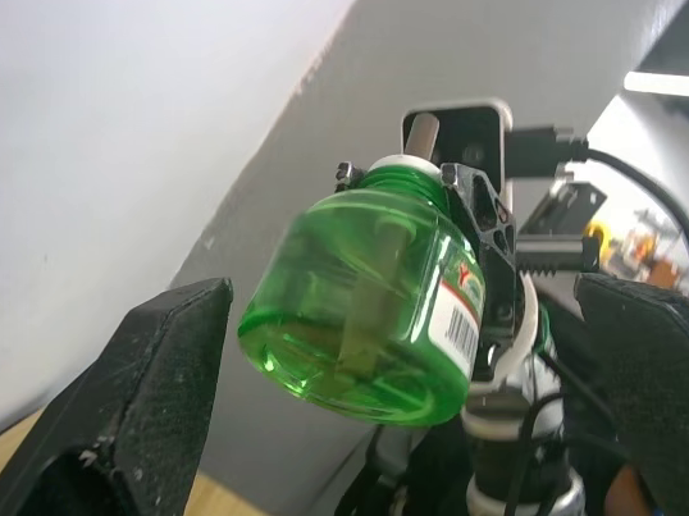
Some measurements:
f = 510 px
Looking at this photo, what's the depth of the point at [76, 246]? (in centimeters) 38.3
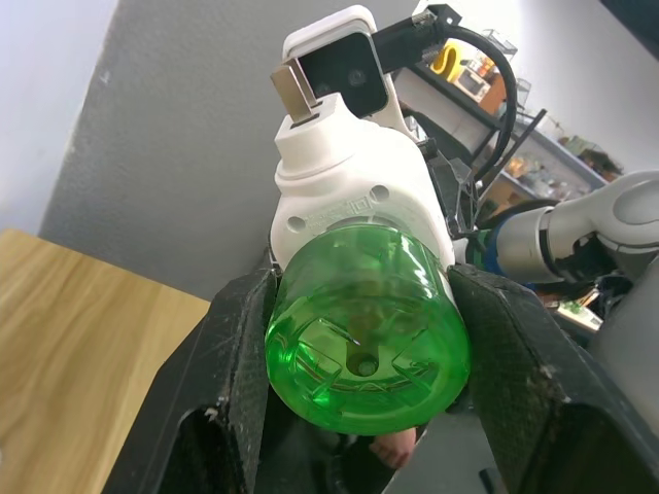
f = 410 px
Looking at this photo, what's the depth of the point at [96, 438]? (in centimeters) 33.6
